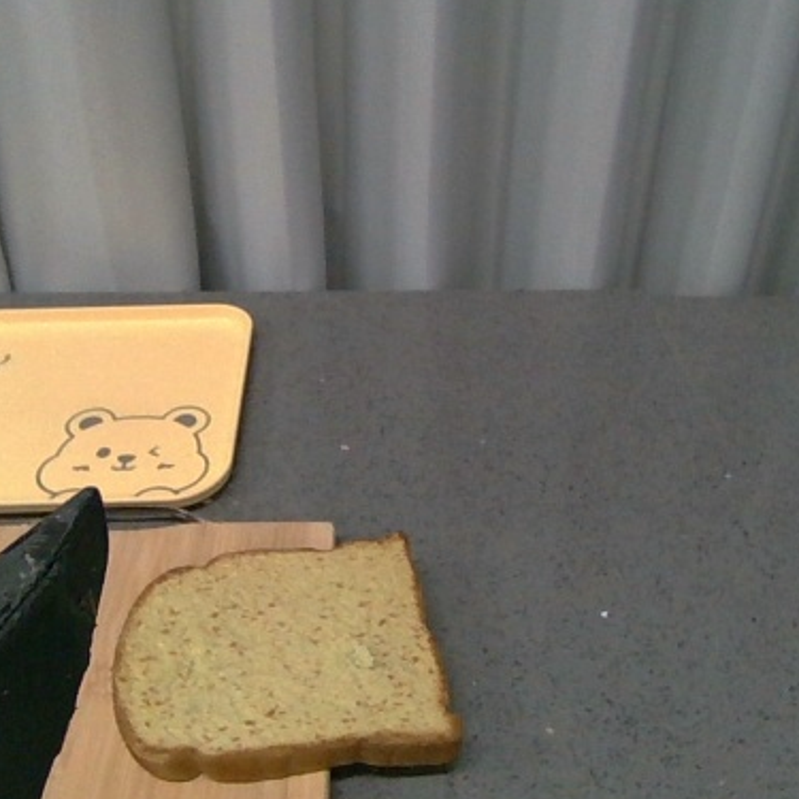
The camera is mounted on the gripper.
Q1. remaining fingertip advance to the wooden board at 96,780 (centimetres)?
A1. 13.2 centimetres

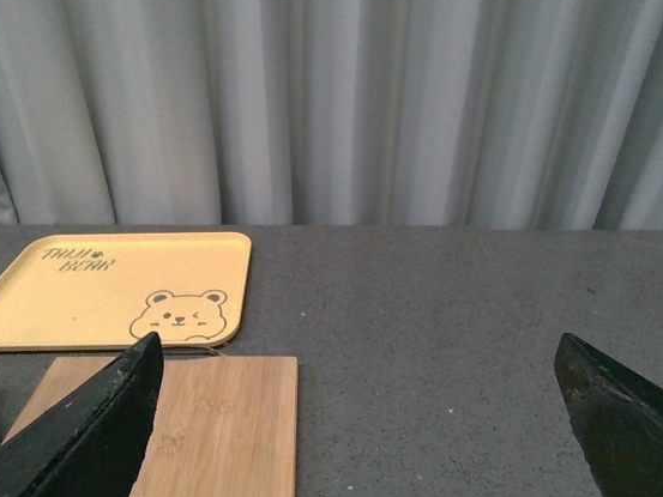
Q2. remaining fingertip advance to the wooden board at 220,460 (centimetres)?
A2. 15.7 centimetres

